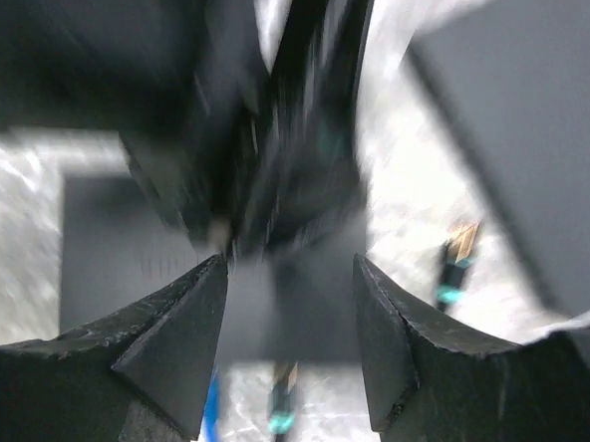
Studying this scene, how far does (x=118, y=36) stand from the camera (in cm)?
8.3

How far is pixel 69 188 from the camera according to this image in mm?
227

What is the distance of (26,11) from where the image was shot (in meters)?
0.073

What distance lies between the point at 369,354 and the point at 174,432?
0.052m

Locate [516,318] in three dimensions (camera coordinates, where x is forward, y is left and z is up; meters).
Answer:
(0.205, -0.118, -0.052)

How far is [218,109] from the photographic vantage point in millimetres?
99

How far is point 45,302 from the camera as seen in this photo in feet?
0.750

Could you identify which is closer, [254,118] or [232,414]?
[254,118]

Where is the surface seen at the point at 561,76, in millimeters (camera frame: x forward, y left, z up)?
(179, -125, 68)

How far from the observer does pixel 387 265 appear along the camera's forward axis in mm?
211

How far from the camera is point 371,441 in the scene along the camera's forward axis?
212mm

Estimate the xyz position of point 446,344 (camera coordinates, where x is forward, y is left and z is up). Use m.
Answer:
(0.067, -0.026, -0.021)

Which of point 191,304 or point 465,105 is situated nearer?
point 191,304

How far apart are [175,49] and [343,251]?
146mm

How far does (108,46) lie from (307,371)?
0.185 metres

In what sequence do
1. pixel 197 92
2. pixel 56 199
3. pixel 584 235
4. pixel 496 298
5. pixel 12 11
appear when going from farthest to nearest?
pixel 56 199
pixel 496 298
pixel 584 235
pixel 197 92
pixel 12 11

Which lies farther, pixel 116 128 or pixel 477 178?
pixel 477 178

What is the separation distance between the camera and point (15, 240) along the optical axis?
230 millimetres

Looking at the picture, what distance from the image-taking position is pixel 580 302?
7.03 inches

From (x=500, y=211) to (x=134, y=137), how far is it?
18.3cm

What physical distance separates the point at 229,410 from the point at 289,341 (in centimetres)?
5.2

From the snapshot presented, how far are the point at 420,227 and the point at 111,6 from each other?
17.4 cm

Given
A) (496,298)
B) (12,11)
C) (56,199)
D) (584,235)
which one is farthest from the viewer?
(56,199)
